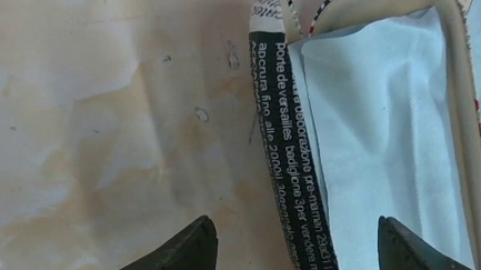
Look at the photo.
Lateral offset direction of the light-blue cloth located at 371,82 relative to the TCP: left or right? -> Right
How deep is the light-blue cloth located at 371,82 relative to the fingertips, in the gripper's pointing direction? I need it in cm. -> 5.0 cm
